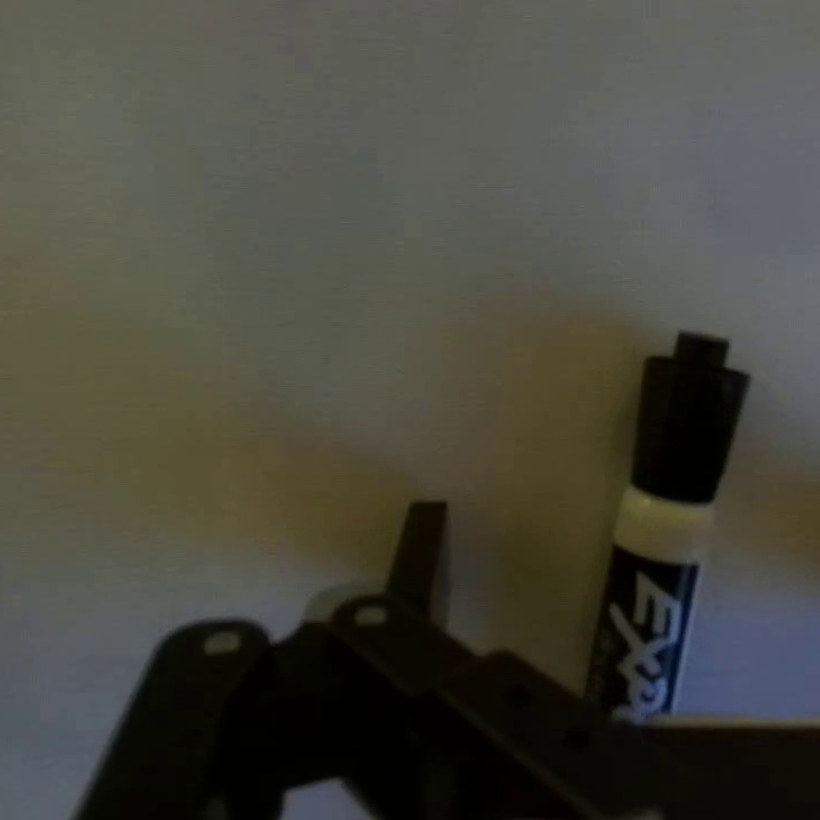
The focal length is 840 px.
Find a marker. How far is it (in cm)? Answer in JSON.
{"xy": [693, 391], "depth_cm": 14.1}
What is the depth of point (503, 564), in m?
0.164
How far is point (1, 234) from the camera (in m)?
0.152
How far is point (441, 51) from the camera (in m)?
0.145
